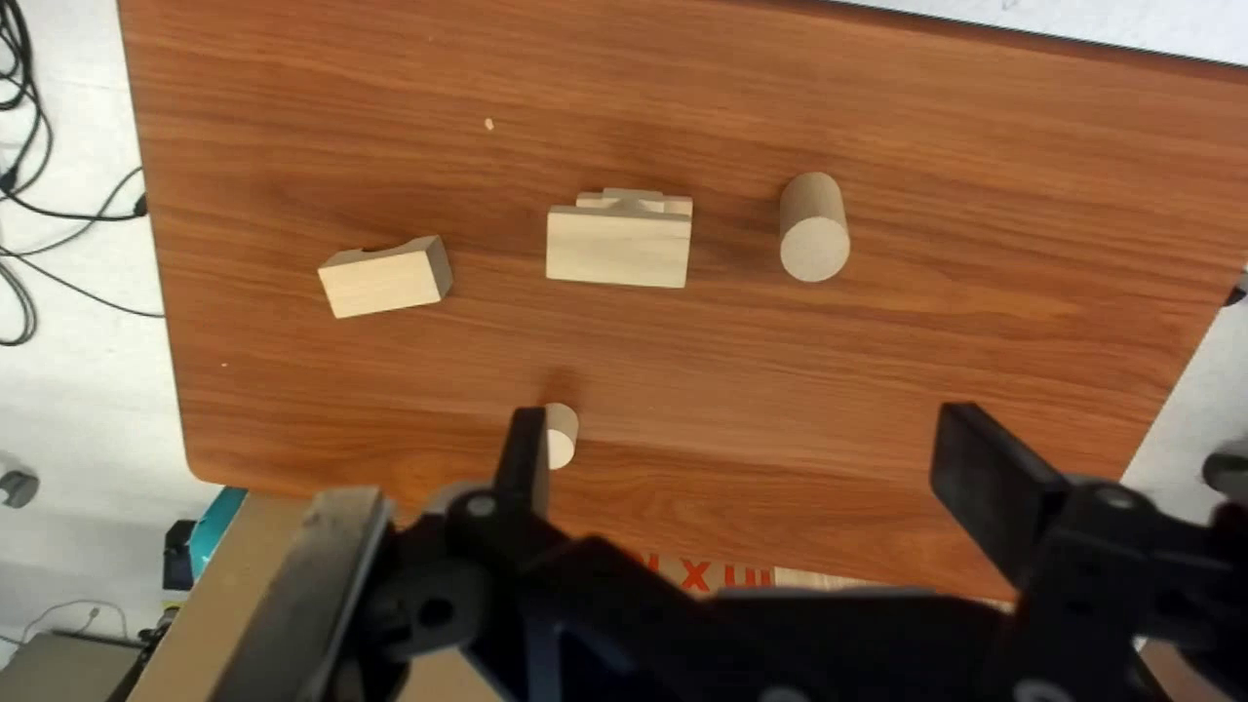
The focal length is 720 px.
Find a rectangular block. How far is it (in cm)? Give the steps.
Location: (392, 279)
Edge pixels: (325, 288), (449, 266)
Apparent span = √((449 - 325)² + (288 - 266)²) = 126 px
Actual span ≈ 6.7 cm
Depth = focal length × actual span / apparent span = 720 × 6.7 / 126 = 38.3 cm
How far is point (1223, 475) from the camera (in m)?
1.430
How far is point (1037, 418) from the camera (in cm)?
43.1
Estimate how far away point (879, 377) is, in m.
0.425
